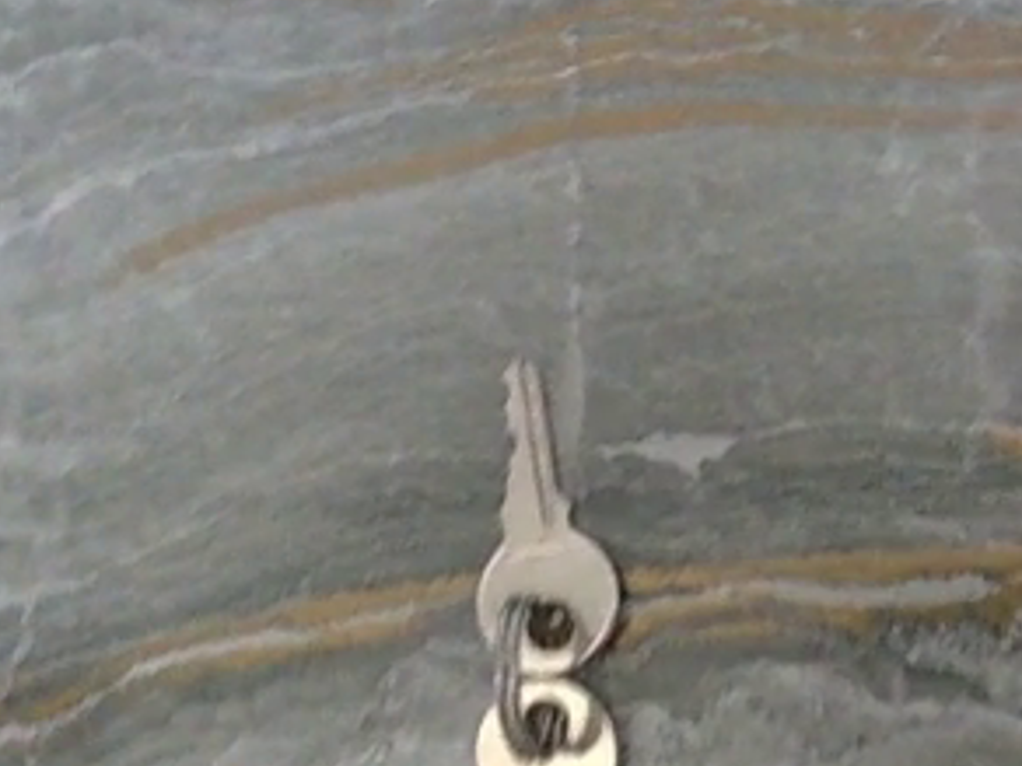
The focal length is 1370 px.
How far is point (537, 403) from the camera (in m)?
0.134
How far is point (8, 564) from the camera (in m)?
0.149
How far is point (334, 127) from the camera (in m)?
0.144
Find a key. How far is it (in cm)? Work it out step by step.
Pixel: (547, 561)
Opposite edges: (547, 414), (547, 676)
Apparent size = 676 - 414 = 262 px
Real size ≈ 2.6 cm
Depth = focal length * real size / apparent size = 1370 * 2.6 / 262 = 13.6 cm
